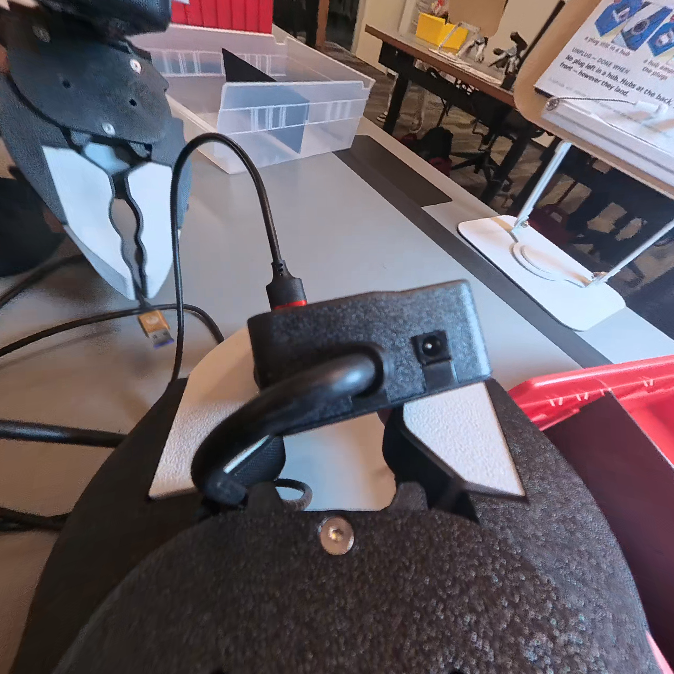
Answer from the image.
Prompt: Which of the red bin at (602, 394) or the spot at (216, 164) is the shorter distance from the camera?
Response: red bin at (602, 394)

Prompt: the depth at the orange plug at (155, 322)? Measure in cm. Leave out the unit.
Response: 20.9

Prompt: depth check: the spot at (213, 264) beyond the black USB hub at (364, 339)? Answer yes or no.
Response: yes

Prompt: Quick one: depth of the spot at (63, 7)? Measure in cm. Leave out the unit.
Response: 12.7

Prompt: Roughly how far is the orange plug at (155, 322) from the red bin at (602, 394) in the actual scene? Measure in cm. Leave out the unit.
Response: 31.0

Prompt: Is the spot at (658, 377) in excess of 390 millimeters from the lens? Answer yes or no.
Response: no

